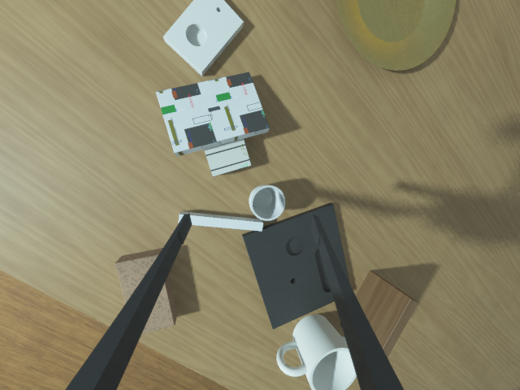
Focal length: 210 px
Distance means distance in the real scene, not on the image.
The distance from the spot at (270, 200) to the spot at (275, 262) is 9 cm.
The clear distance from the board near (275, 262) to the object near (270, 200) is 2 cm.
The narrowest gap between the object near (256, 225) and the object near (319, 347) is 18 cm.
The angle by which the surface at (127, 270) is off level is 0°.
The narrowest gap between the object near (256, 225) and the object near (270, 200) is 1 cm.
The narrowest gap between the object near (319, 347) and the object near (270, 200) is 20 cm.
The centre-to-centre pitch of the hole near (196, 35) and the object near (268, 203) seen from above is 21 cm.
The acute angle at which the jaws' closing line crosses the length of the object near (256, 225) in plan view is 9°.
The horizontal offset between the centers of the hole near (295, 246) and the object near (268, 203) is 9 cm.
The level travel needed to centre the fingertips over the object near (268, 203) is 3 cm.
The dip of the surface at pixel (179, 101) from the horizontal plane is 19°.
